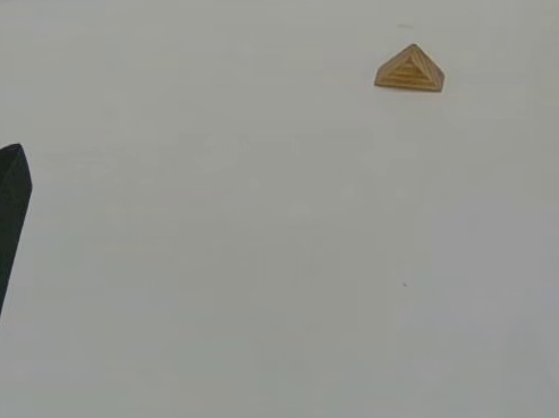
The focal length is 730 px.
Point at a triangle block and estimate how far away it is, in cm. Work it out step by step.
Pixel: (409, 71)
Endpoints: (382, 64), (440, 69)
Span in the image = √((440 − 382)² + (69 − 64)²) = 58 px
Actual span ≈ 4.1 cm
Depth = focal length × actual span / span in the image = 730 × 4.1 / 58 = 51.6 cm
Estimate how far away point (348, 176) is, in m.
0.455
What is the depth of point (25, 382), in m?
0.352
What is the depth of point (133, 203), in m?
0.448
